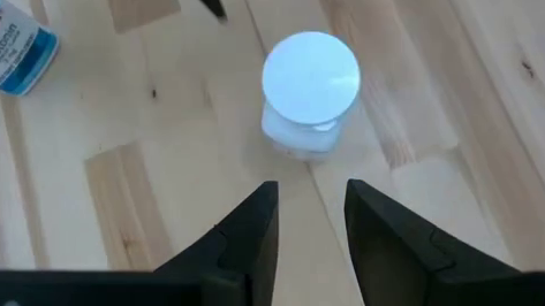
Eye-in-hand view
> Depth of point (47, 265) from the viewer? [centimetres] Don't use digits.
Twenty-three centimetres
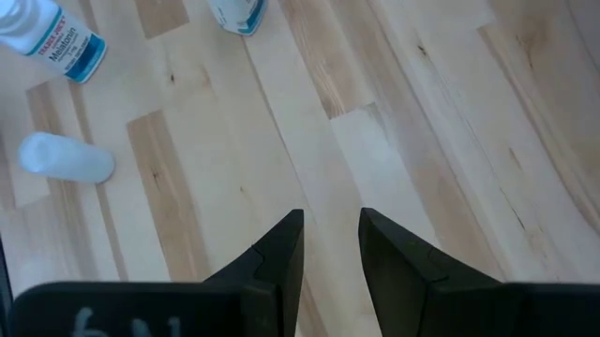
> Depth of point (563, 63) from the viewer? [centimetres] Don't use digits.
Twenty-six centimetres
